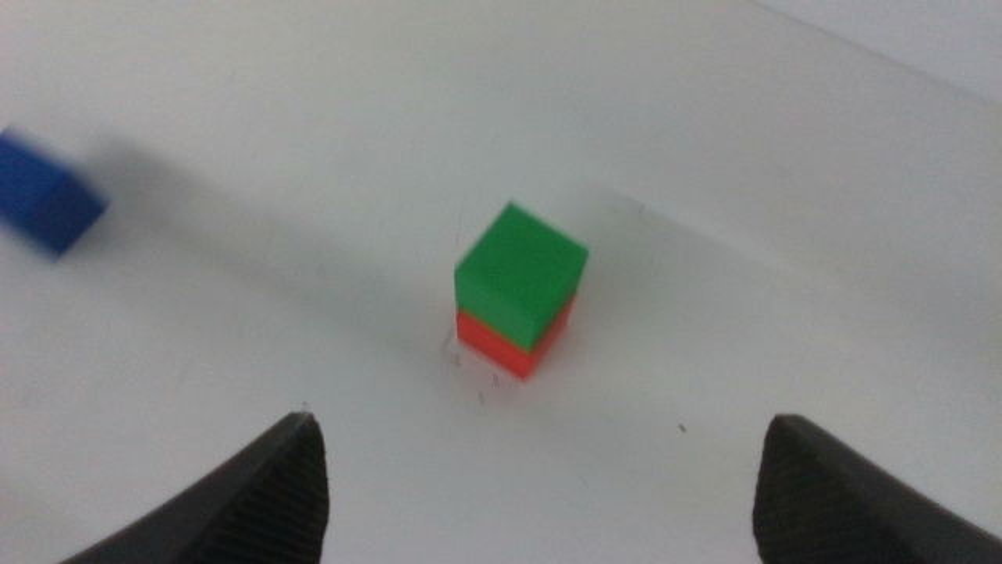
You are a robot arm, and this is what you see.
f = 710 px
Would shoving the blue cube @ x=50, y=206 rightward bring it closer to the middle of the picture?
=> yes
Which half of a mirrored copy of this photo contains the blue cube @ x=50, y=206, right or left?
=> right
